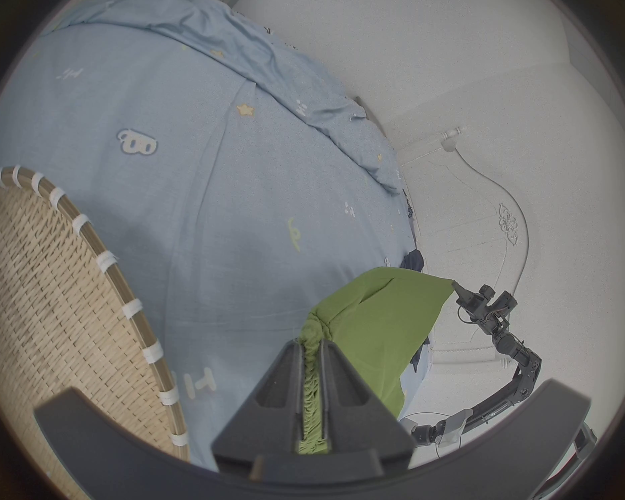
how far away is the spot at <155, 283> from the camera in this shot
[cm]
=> 12.0 centimetres
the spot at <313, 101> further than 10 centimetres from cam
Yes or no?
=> yes
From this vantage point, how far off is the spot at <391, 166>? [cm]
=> 68.1 centimetres
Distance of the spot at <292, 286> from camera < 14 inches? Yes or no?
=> yes
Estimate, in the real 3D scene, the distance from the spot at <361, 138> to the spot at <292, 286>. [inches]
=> 21.5 inches
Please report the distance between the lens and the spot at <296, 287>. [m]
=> 0.242 metres
